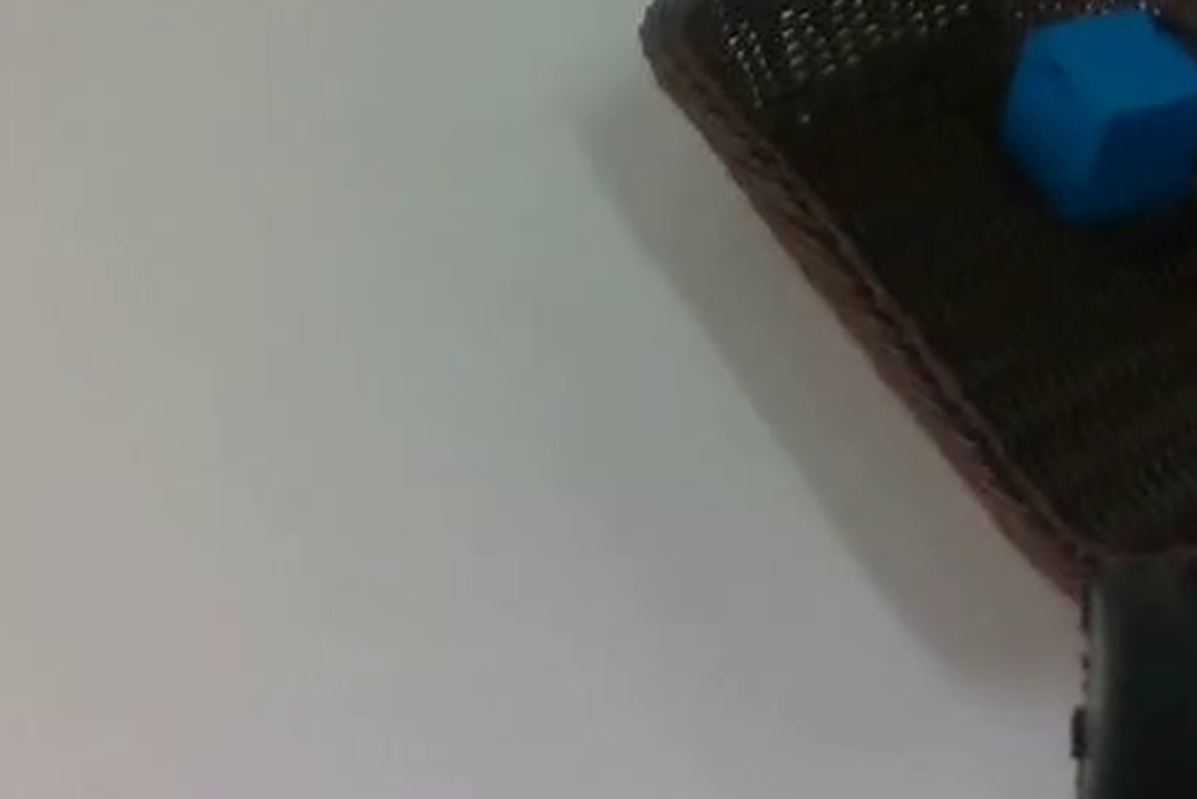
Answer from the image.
The span of the blue cube near (1112, 110) from edge to edge is 3.2 inches.
The distance from the basket near (800, 210) to the blue cube near (1112, 110) is 4.4 inches.
